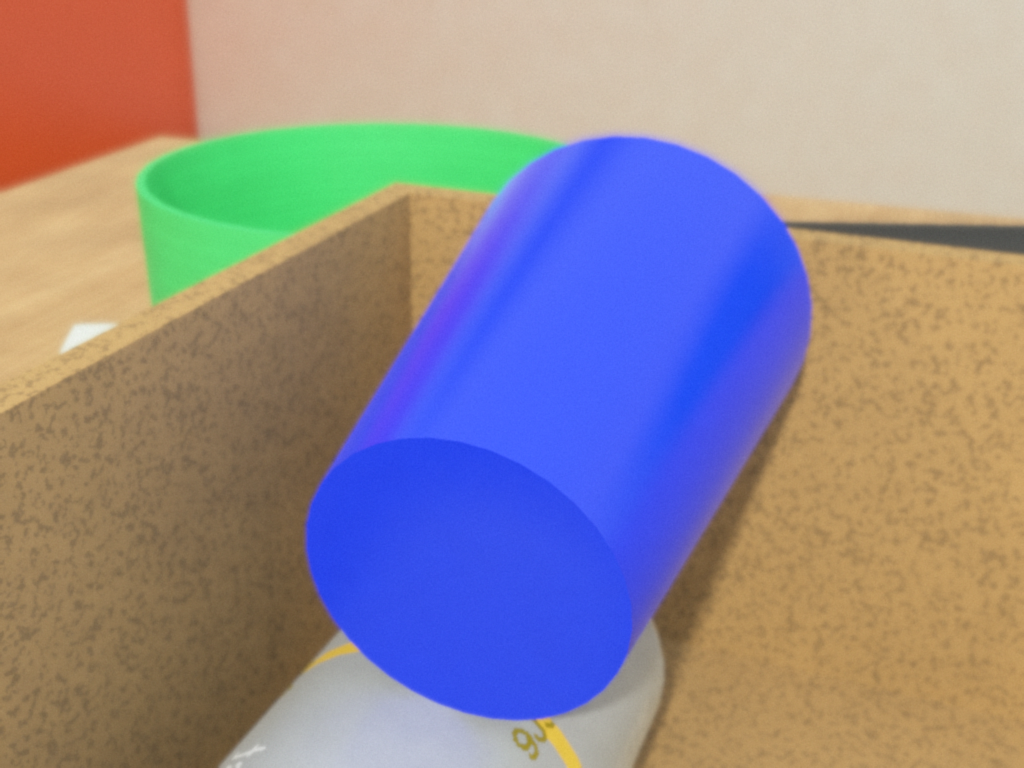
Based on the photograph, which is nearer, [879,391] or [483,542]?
[483,542]

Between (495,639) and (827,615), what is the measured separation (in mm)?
148

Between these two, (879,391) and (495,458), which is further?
(879,391)

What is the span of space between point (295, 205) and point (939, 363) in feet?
1.01

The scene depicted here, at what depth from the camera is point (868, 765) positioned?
0.29 metres

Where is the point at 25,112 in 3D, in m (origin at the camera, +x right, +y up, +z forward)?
(-1.553, 0.867, 3.911)

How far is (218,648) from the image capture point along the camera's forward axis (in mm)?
261

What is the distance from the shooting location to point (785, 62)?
3451 mm

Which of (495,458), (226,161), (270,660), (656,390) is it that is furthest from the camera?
(226,161)

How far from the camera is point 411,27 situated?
4.00 meters

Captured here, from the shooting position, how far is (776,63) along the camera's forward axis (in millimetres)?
3464

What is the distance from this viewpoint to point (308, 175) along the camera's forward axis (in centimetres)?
51.3

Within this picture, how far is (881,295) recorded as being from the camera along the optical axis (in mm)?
280

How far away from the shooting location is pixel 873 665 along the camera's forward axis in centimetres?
31.6

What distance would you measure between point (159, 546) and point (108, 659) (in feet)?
0.07

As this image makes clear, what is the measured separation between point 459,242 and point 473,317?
111 mm

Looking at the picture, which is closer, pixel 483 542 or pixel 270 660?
pixel 483 542

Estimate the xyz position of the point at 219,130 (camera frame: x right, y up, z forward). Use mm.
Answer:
(-1088, 943, 4558)

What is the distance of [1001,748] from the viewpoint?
11.72 inches

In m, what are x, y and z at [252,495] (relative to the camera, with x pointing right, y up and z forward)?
(-0.056, -0.024, 0.264)

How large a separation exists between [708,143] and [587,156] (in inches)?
137.94

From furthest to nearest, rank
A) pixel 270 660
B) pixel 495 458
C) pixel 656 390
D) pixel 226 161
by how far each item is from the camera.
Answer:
pixel 226 161, pixel 270 660, pixel 656 390, pixel 495 458

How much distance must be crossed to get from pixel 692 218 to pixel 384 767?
0.12 metres
